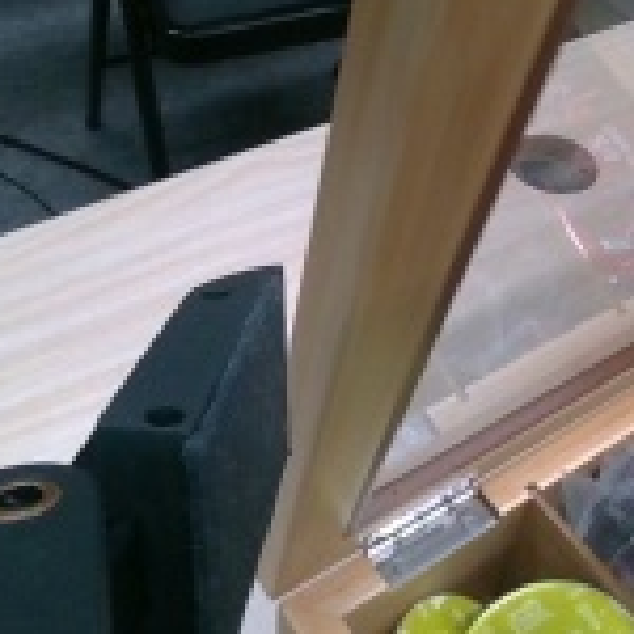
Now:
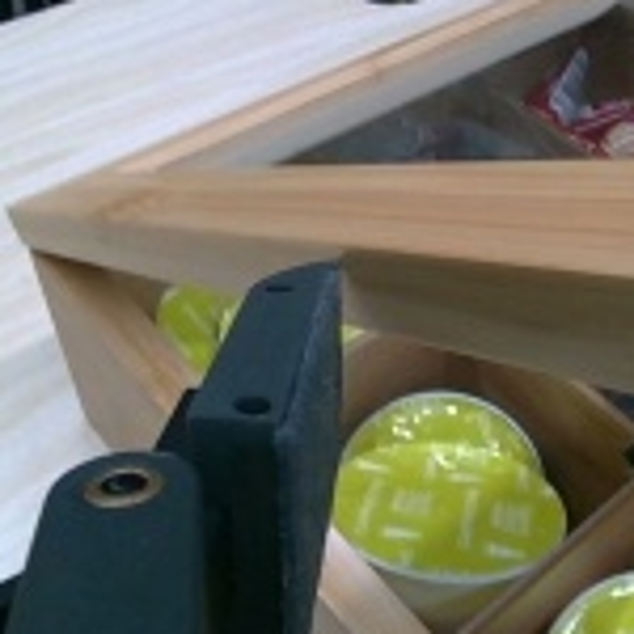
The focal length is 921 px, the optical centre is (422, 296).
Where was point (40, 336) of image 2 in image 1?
hidden
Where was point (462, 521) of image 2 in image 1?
out of view
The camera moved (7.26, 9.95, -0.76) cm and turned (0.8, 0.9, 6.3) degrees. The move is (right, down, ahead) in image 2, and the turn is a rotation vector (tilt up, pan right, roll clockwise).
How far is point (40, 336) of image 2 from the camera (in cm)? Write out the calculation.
Match in image 1: hidden, so can't triangulate
Depth by eye ≈ 31.6 cm
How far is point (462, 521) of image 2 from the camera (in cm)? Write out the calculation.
Match in image 1: out of view, so can't triangulate
Depth by eye ≈ 19.6 cm
